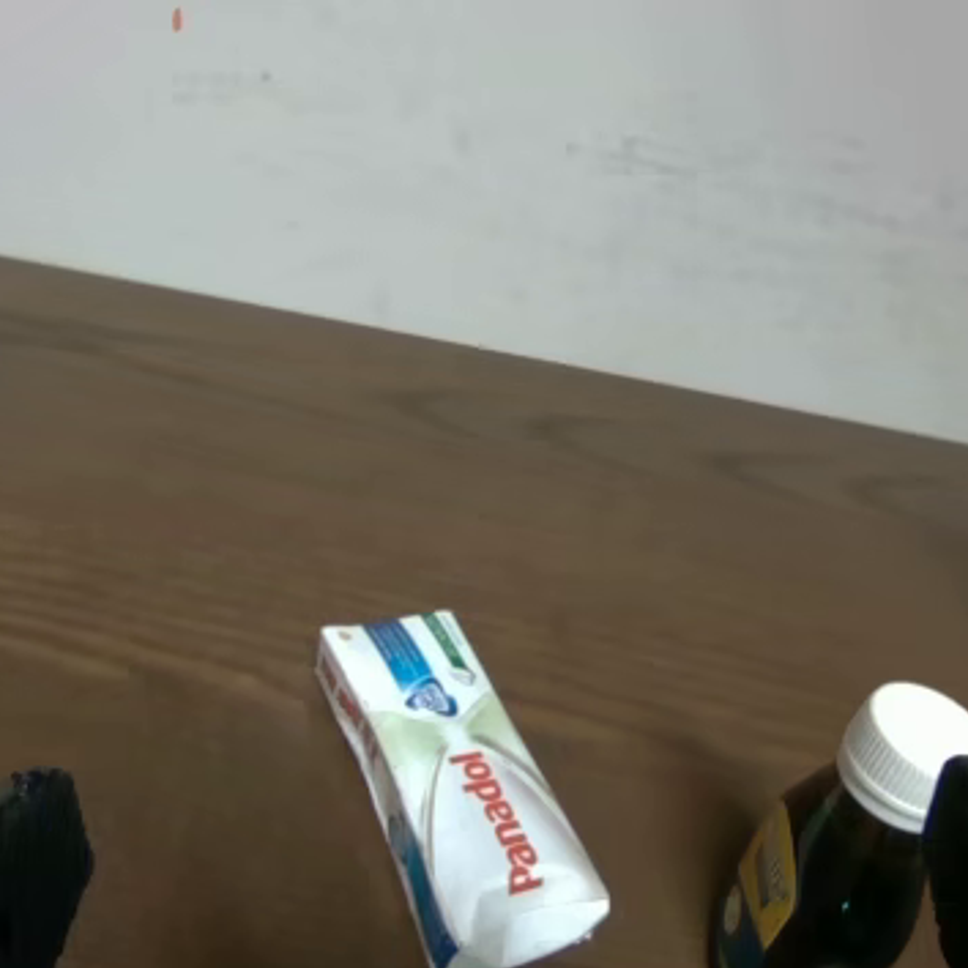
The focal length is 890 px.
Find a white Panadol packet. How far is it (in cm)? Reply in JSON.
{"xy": [458, 794], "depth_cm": 26.3}
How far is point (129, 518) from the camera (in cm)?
39.6
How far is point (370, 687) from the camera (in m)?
0.29
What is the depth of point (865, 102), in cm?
52.4
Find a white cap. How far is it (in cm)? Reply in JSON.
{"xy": [917, 747], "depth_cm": 20.4}
